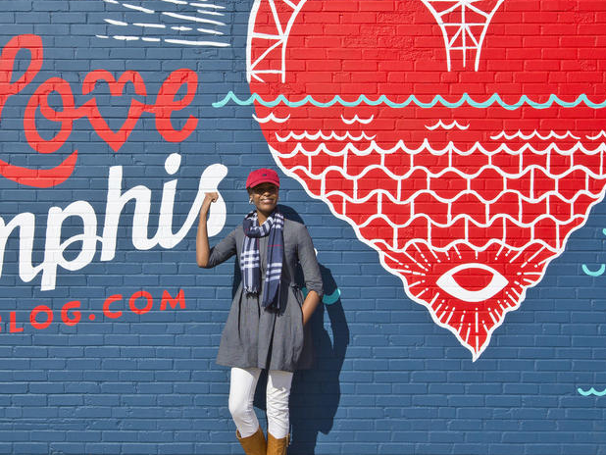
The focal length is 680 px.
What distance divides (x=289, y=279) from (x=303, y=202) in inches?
25.1

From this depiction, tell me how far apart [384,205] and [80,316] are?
2300 millimetres

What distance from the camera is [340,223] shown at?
492cm

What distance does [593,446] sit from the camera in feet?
16.7

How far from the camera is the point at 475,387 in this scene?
5.02 meters

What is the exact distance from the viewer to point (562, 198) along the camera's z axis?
508 cm

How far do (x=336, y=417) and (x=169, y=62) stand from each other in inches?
110

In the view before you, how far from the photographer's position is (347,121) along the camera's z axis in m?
4.92

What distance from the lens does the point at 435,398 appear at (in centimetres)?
499

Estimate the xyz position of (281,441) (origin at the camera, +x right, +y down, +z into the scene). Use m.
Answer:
(-0.14, 1.43, 4.53)

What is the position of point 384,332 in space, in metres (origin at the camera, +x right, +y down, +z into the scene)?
(0.58, 0.75, 4.96)

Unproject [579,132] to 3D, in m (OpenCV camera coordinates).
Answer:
(1.93, -0.67, 5.10)

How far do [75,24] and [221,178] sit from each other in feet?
4.93

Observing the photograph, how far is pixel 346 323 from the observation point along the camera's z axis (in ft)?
16.1

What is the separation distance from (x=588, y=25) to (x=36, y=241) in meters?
4.18

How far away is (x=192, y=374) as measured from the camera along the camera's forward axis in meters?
4.79

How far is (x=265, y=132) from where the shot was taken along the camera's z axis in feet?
15.9

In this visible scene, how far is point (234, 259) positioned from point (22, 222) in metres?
1.53
